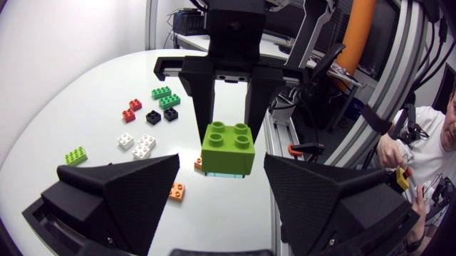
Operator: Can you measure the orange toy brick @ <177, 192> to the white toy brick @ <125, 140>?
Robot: approximately 0.181 meters
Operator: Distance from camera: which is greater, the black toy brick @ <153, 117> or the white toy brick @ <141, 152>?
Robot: the black toy brick
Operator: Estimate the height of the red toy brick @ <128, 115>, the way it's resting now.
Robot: approximately 0.022 meters
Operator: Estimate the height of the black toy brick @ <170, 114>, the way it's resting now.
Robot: approximately 0.021 meters
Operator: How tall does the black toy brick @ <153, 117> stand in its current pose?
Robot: approximately 0.021 meters
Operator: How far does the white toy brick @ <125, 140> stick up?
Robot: approximately 0.022 meters
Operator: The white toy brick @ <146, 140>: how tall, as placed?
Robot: approximately 0.023 meters
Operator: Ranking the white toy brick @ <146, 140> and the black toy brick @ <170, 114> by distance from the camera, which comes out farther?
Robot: the black toy brick
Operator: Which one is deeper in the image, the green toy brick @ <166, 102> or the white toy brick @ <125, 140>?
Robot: the green toy brick
